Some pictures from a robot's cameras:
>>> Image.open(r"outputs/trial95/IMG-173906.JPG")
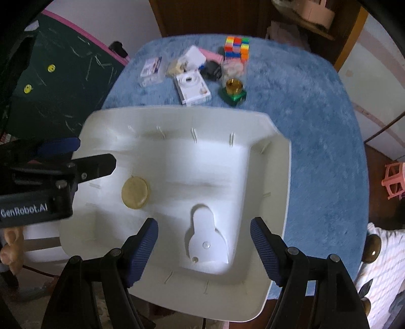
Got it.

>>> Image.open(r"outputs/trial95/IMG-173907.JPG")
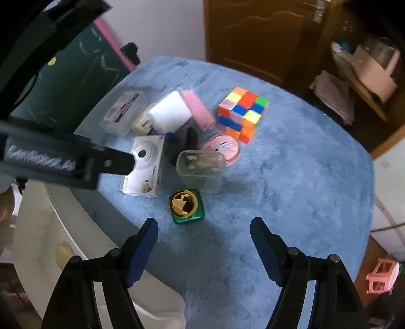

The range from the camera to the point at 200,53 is 0.984m.
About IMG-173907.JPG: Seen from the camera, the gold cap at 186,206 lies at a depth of 0.158m.
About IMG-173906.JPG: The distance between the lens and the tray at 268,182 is 0.203m.
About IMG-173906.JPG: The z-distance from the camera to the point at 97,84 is 0.379m.
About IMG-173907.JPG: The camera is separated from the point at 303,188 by 0.195m.
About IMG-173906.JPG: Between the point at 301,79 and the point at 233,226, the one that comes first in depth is the point at 233,226.
